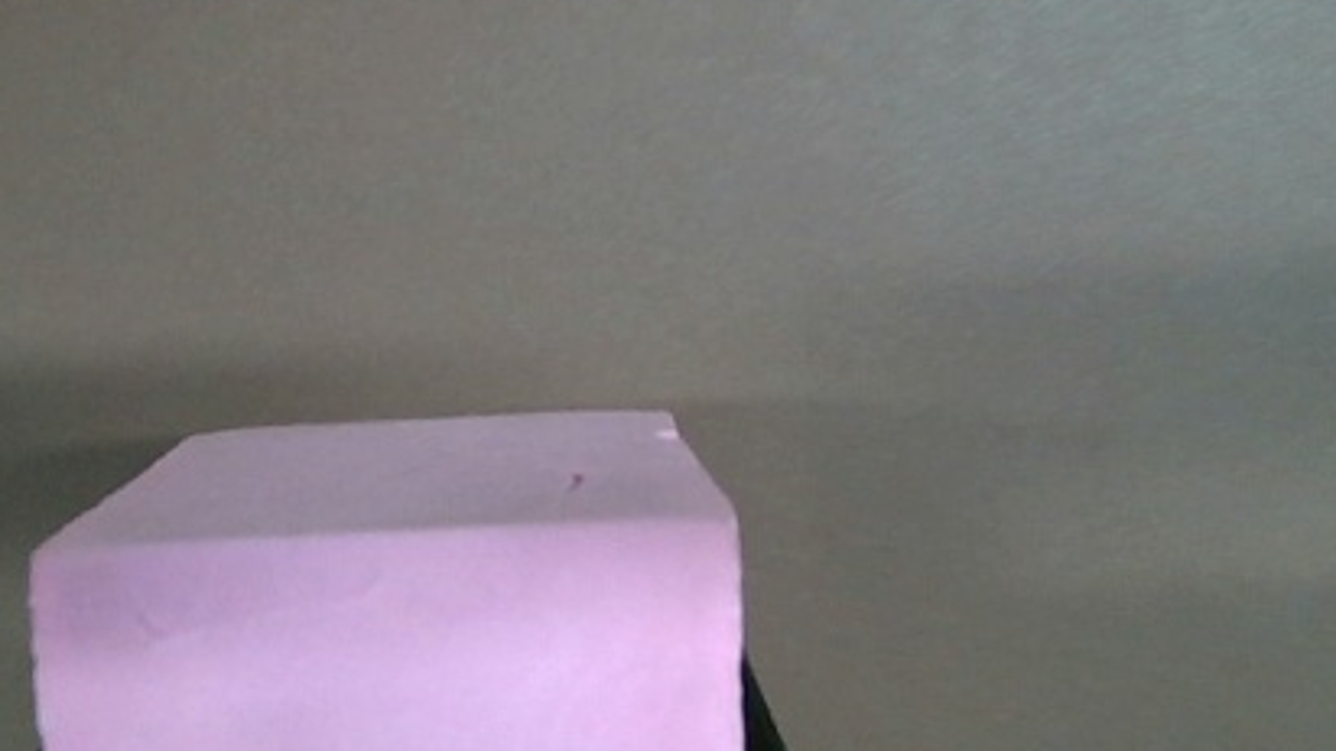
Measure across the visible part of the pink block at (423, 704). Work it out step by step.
True size ≈ 6.1 cm
Edge pixels: (42, 712), (740, 699)
Size in the image = √((740 - 42)² + (712 - 699)²) = 698 px
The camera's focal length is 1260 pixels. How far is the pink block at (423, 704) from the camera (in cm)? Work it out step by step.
Distance from the camera = focal length × true size / size in the image = 1260 × 6.1 / 698 = 11.0 cm
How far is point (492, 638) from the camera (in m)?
0.108
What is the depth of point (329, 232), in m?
0.212
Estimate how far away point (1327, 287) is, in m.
0.206
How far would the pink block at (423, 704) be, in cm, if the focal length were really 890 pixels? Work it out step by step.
Distance from the camera = focal length × true size / size in the image = 890 × 6.1 / 698 = 7.8 cm
